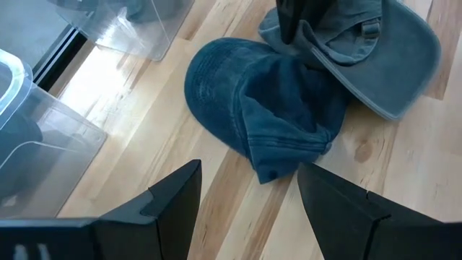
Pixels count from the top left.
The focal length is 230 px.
| the blue hat at (x=267, y=115) horizontal offset from tool tip | 29 millimetres to the right. |
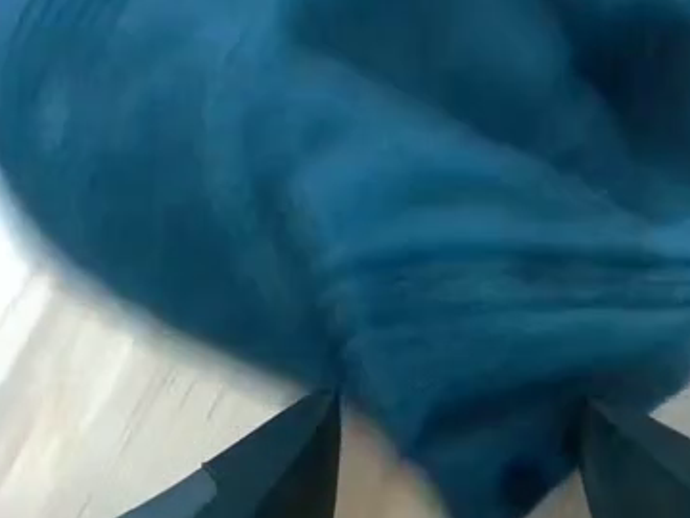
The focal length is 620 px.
| the hat at (x=368, y=235) horizontal offset from tool tip | 19 millimetres to the left. |
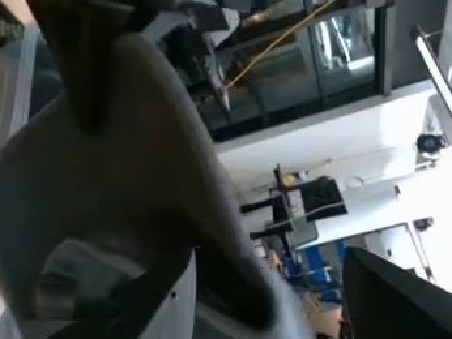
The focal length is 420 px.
| the grey hat at (x=124, y=179) horizontal offset from tool tip | 64 millimetres to the left. |
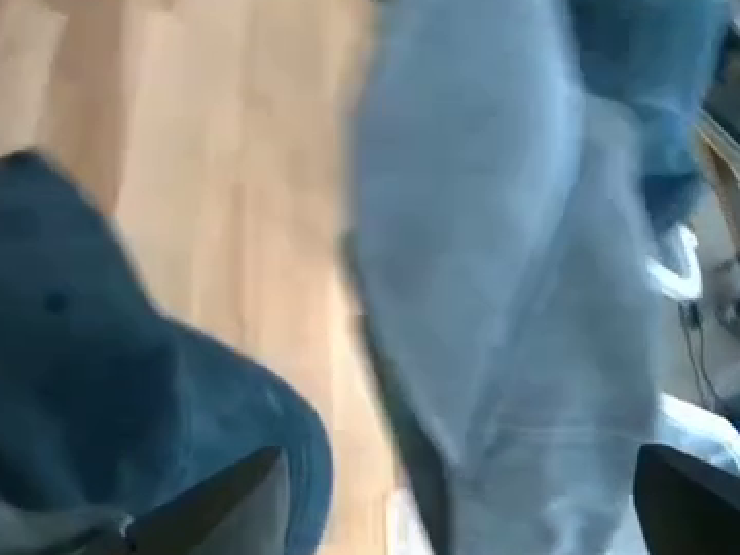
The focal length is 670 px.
| the dark blue cap at (x=11, y=397) horizontal offset from tool tip | 153 millimetres to the left. |
